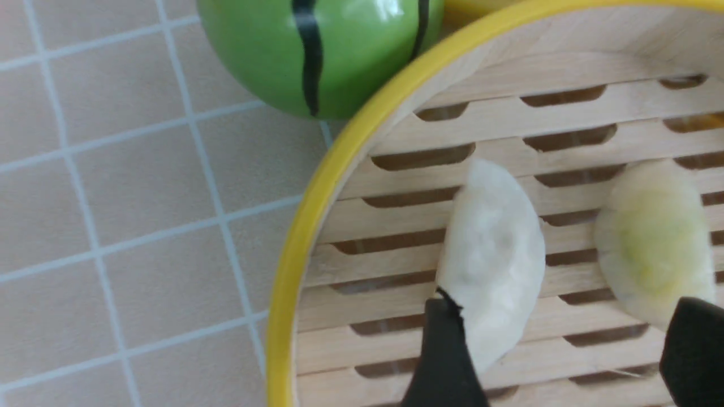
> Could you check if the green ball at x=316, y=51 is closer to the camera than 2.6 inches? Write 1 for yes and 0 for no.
0
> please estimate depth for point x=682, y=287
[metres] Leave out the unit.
0.143
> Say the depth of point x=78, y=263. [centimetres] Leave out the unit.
17.7
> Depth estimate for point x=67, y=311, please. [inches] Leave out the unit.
6.9
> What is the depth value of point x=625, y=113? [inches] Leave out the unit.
6.2
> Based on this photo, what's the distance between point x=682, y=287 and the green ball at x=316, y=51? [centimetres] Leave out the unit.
11.8
